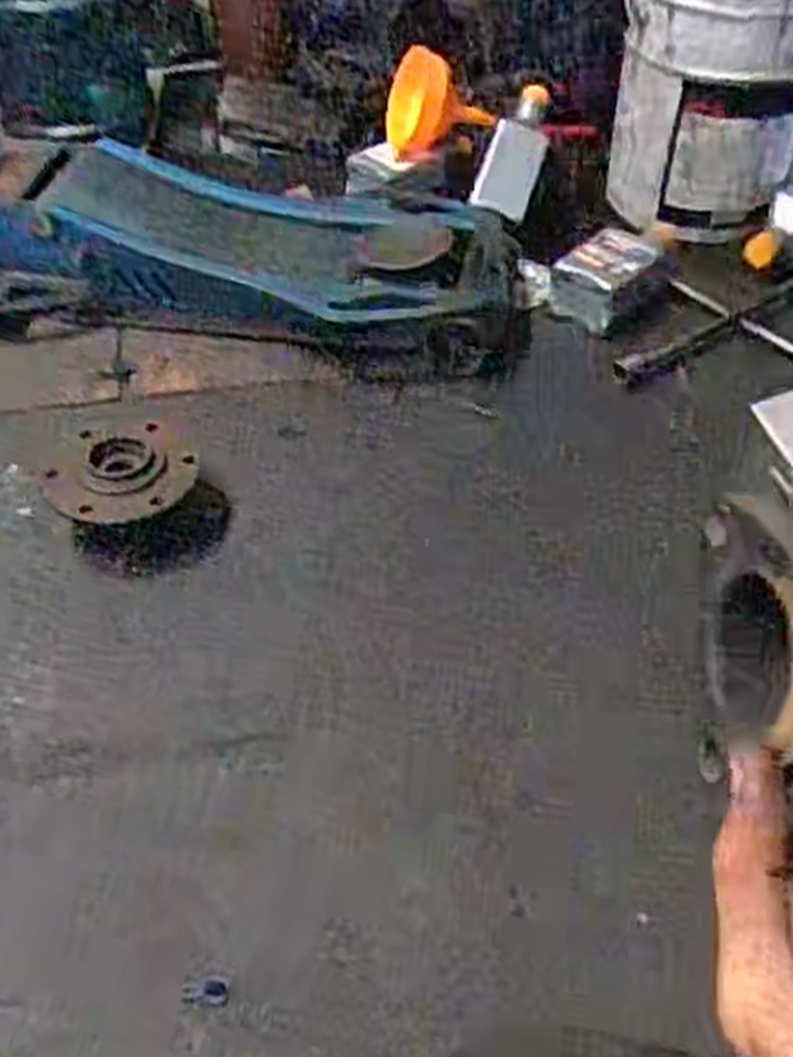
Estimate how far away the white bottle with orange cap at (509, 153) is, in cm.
158.2
